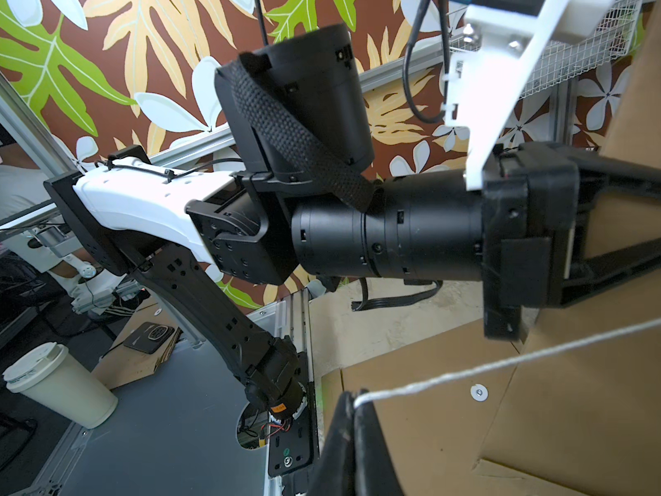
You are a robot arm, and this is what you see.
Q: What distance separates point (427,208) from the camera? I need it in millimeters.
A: 131 millimeters
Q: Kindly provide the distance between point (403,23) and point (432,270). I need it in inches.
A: 22 inches
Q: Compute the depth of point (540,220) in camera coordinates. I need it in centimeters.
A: 9 centimeters
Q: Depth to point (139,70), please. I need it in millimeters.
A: 499 millimeters
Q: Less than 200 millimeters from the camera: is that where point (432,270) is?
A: yep
